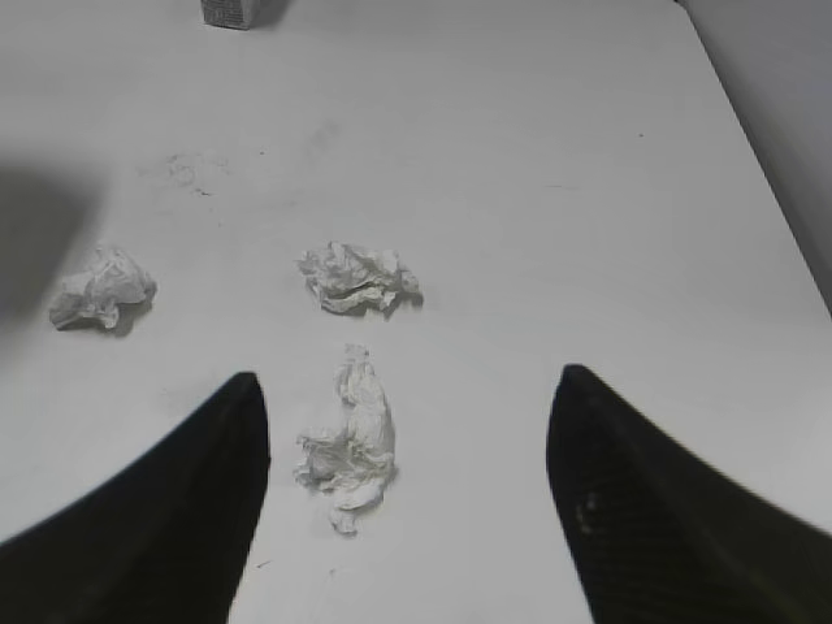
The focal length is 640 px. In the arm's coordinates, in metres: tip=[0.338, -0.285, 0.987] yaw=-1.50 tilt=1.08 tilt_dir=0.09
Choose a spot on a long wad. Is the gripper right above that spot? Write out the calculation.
Long wad: pixel (352, 449)
Going straight down, the gripper lands at: (431, 623)
Offset right in the picture: about -0.034 m
Offset up in the picture: about 0.071 m
Picture right, in the arm's axes = (cos(yaw), sin(yaw)) = (cos(-1.50), sin(-1.50)) = (0.071, -0.997)
Picture up, in the arm's axes = (-sin(yaw), cos(yaw)) = (0.997, 0.071)
Move = offset right * picture right + offset up * picture up = -0.034 * (0.071, -0.997) + 0.071 * (0.997, 0.071) = (0.068, 0.039) m
New position = tip + move = (0.338, -0.285) + (0.068, 0.039) = (0.406, -0.246) m
Length of the move = sqrt(0.068^2 + 0.039^2) = 0.078 m
Lined up (within 0.02 m)? 0.078 >= 0.02, so no
